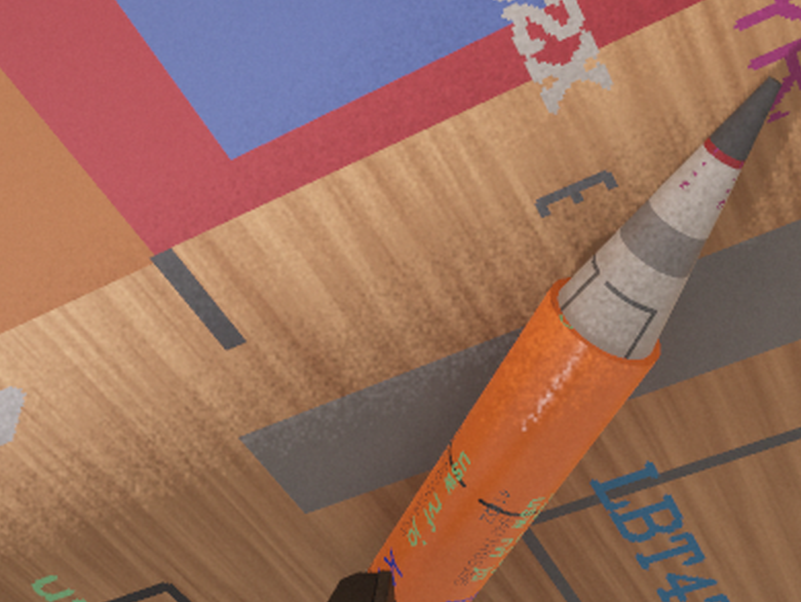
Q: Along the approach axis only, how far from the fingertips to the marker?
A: 0.8 cm
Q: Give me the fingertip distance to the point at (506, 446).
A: 2.5 cm
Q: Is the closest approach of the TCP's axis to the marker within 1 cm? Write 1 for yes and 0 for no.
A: 0
